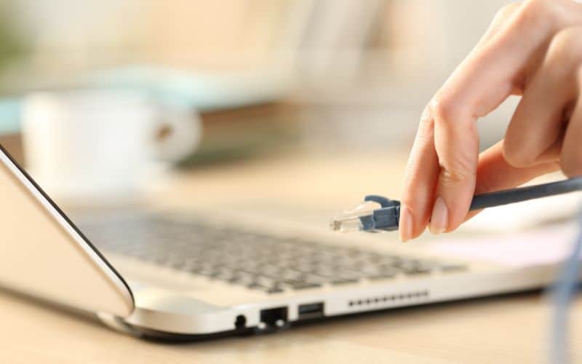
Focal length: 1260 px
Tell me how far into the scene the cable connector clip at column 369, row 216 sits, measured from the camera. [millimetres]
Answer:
It's 450 millimetres away.
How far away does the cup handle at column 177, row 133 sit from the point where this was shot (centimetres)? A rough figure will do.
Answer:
The cup handle at column 177, row 133 sits about 85 centimetres away.
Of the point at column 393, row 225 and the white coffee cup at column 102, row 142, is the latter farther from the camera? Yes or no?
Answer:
yes
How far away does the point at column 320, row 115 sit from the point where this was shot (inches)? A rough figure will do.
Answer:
Estimated at 49 inches.
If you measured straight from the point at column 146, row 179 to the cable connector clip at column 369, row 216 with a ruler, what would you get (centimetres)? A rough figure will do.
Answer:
Straight line: 41 centimetres.
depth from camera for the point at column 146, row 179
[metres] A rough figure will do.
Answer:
Maybe 0.84 metres.
